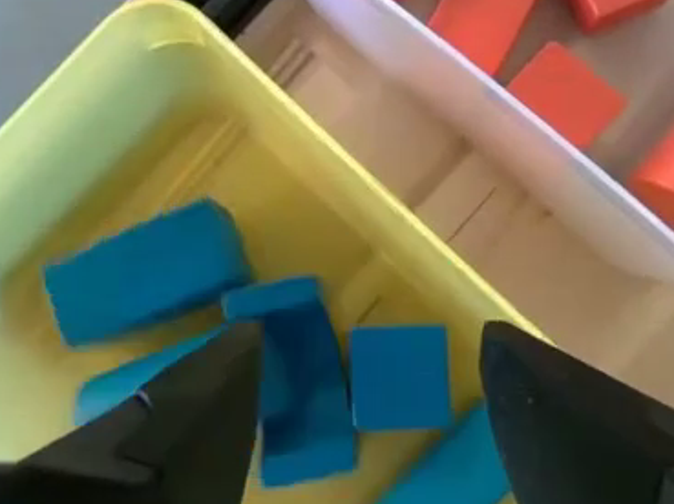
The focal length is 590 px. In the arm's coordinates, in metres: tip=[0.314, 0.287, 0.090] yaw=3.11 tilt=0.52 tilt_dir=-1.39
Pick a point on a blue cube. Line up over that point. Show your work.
Blue cube: pixel (399, 353)
Spot straight below the gripper: (391, 348)
Gap right in the image ≈ 0.002 m
Gap up in the image ≈ -0.001 m
Image right, in the arm's axes = (cos(yaw), sin(yaw)) = (cos(3.11), sin(3.11)) = (-1.000, 0.032)
Image up, in the arm's axes = (-sin(yaw), cos(yaw)) = (-0.032, -1.000)
Move = gap right × image right + gap up × image up = 0.002 × (-1.000, 0.032) + (-0.001) × (-0.032, -1.000) = (-0.002, 0.001) m
Target = tip + move = (0.314, 0.287) + (-0.002, 0.001) = (0.312, 0.288) m
Length of the move = √((-0.002)² + 0.001²) = 0.002 m
Already lined up (within 0.02 m)? 0.002 < 0.02, so yes
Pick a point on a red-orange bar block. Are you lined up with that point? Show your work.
Red-orange bar block: pixel (568, 95)
Spot straight below the gripper: (391, 348)
Gap right in the image ≈ 0.056 m
Gap up in the image ≈ 0.076 m
Image right, in the arm's axes = (cos(yaw), sin(yaw)) = (cos(3.11), sin(3.11)) = (-1.000, 0.032)
Image up, in the arm's axes = (-sin(yaw), cos(yaw)) = (-0.032, -1.000)
Move = gap right × image right + gap up × image up = 0.056 × (-1.000, 0.032) + 0.076 × (-0.032, -1.000) = (-0.058, -0.074) m
Target = tip + move = (0.314, 0.287) + (-0.058, -0.074) = (0.256, 0.213) m
Length of the move = √((-0.058)² + (-0.074)²) = 0.094 m
Lined up (within 0.02 m)? 0.094 ≥ 0.02, so no
